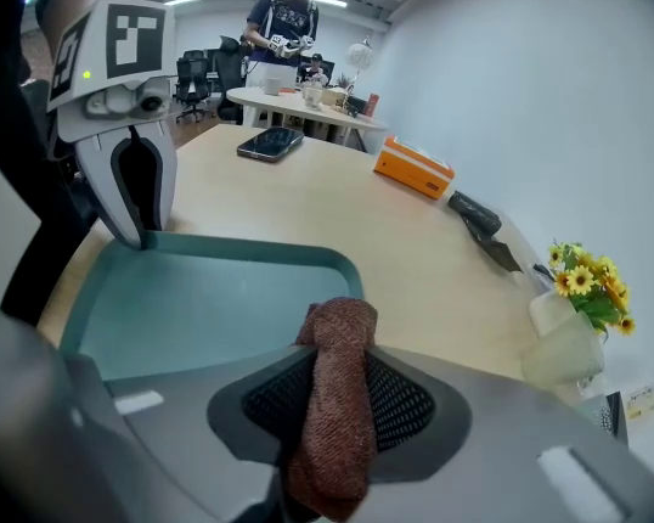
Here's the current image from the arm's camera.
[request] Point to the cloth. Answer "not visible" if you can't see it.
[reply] (336, 400)
